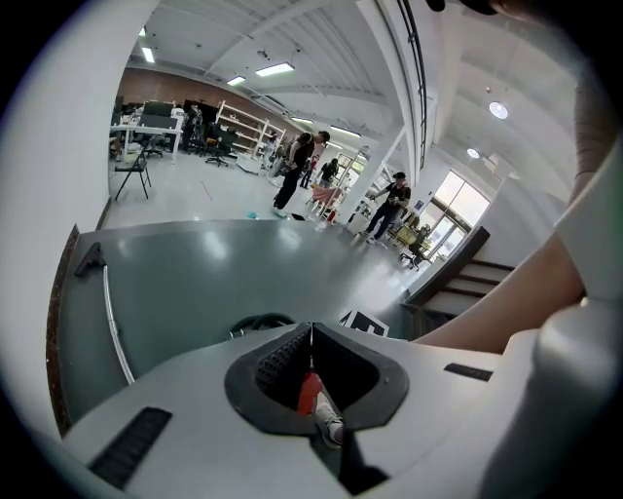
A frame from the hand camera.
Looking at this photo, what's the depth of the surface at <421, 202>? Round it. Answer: Approximately 583 centimeters.
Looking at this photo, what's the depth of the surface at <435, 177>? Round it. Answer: Approximately 525 centimeters.
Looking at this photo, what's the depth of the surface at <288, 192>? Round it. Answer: Approximately 253 centimeters.
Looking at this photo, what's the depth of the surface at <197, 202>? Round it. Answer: Approximately 180 centimeters.
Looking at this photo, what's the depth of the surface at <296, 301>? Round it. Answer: Approximately 97 centimeters.
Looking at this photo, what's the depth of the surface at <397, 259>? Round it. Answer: Approximately 325 centimeters.
